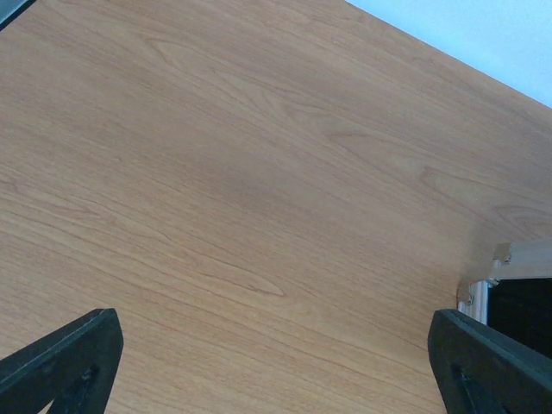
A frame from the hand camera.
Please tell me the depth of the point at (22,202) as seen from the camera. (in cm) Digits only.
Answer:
25.2
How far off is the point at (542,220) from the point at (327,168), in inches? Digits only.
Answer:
10.2
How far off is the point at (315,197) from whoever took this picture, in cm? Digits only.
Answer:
31.4
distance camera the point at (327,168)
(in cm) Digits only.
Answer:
32.9
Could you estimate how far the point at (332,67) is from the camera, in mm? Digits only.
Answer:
381
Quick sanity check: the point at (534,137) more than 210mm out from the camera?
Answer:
Yep
